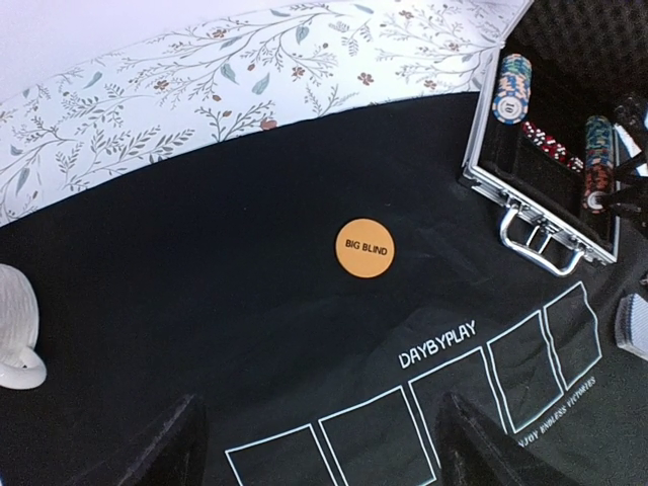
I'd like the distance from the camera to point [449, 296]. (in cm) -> 27.5 cm
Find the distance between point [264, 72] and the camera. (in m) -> 0.320 m
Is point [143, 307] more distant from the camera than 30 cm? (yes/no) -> No
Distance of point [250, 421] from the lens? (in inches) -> 9.1 in
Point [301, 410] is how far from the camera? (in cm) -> 23.9 cm
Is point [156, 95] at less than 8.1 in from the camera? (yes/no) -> No
